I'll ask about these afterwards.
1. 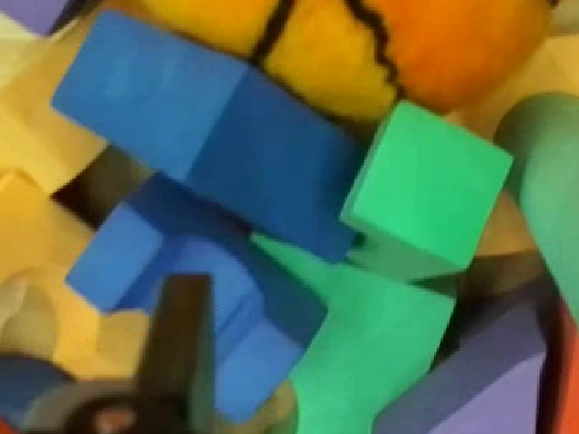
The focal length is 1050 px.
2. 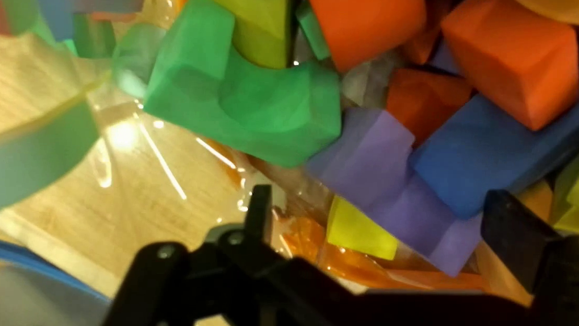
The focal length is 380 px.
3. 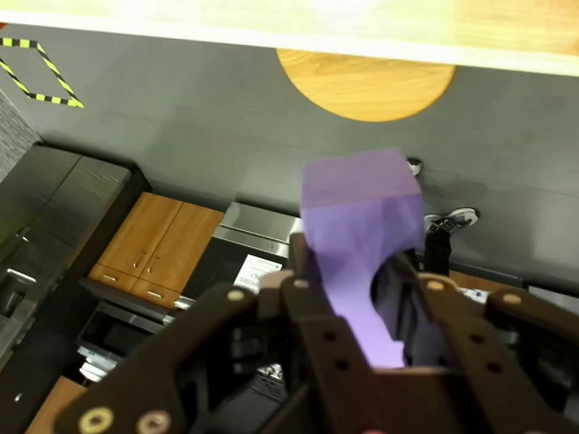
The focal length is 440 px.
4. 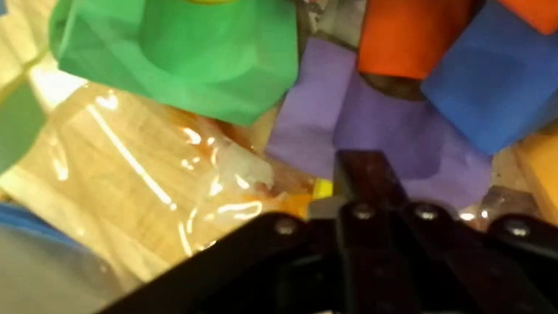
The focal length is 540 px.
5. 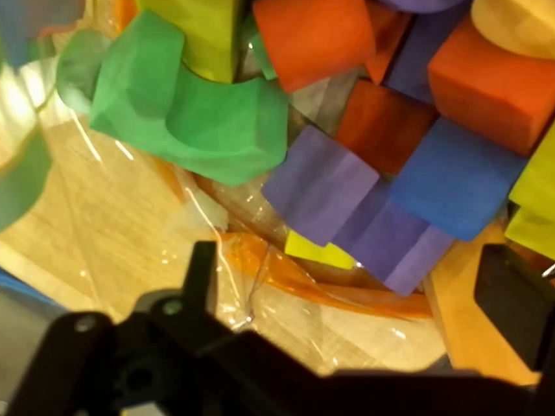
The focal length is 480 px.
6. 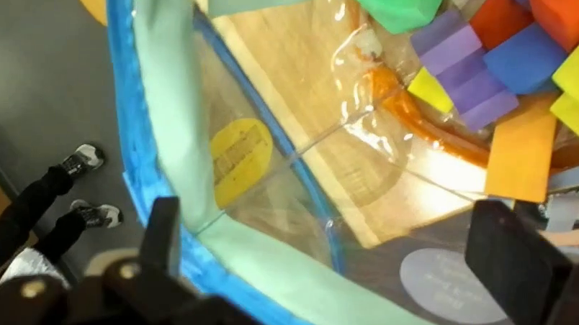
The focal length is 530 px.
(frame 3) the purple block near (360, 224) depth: 15.4 cm
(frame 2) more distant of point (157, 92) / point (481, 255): point (481, 255)
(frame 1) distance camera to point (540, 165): 30.0 cm
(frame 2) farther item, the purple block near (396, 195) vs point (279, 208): point (279, 208)
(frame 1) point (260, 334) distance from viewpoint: 33.4 cm
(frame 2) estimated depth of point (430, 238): 16.5 cm
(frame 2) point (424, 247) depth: 16.7 cm
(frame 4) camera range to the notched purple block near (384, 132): 20.3 cm
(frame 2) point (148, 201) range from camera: 22.7 cm
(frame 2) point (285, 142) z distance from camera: 16.5 cm
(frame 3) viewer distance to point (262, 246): 253.3 cm
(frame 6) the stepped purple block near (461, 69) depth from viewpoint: 38.4 cm
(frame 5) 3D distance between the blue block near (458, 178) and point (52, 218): 21.8 cm
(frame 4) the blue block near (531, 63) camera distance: 16.8 cm
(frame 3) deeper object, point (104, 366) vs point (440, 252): point (104, 366)
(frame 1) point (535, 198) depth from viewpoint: 29.0 cm
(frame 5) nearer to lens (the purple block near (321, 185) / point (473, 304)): the purple block near (321, 185)
